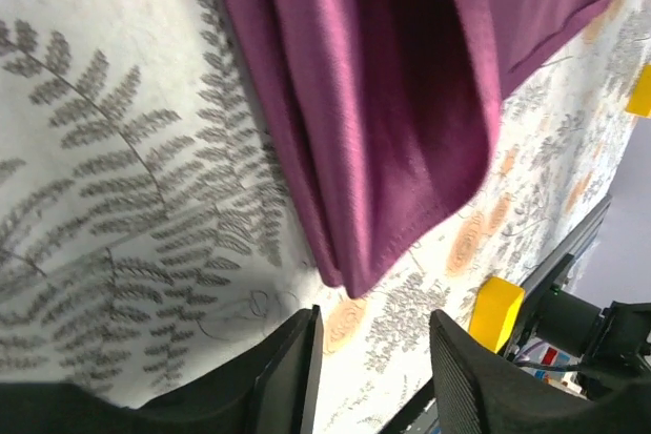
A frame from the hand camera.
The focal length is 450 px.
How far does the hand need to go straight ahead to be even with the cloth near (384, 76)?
about 3 centimetres
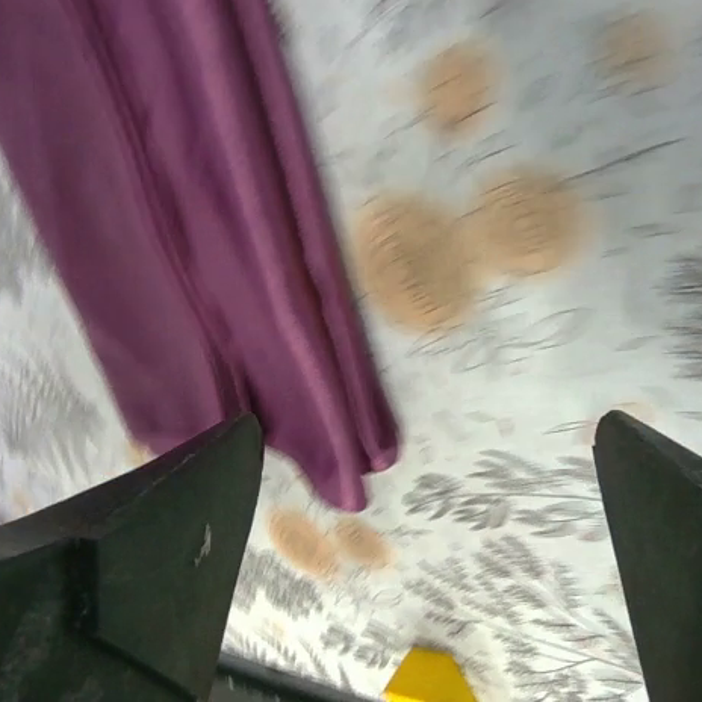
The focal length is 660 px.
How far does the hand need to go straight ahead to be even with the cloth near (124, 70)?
about 13 centimetres
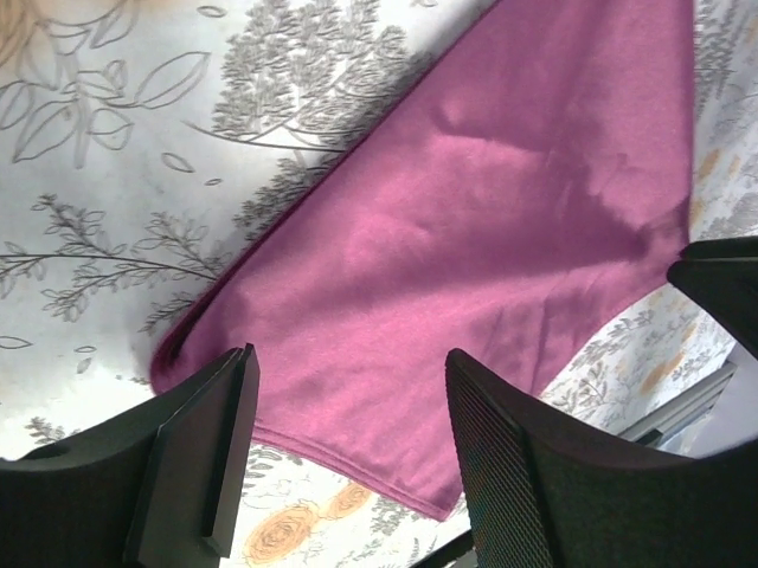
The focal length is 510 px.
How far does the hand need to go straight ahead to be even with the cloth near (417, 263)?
about 6 centimetres
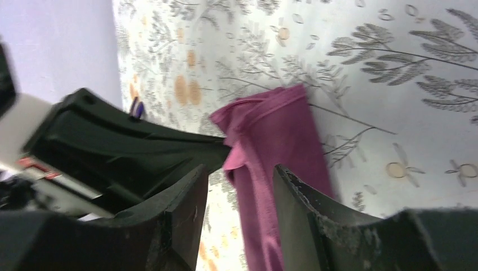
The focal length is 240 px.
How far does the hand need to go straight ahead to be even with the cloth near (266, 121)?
about 3 centimetres
